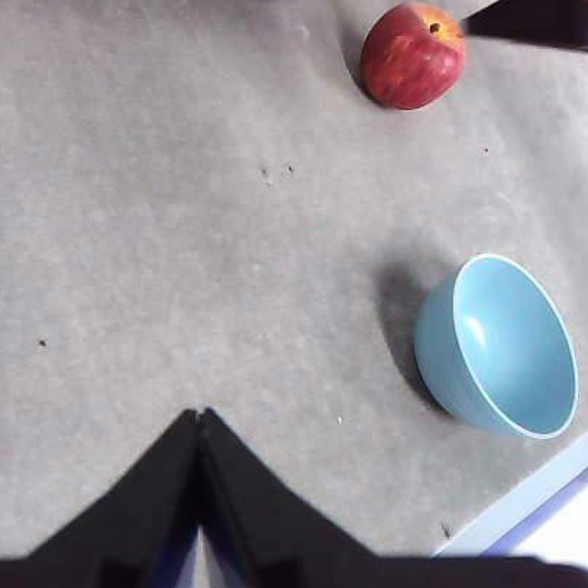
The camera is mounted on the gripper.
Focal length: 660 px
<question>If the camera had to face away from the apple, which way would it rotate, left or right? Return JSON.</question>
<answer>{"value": "left"}</answer>
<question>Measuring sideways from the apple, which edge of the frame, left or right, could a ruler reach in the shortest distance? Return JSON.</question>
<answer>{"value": "right"}</answer>
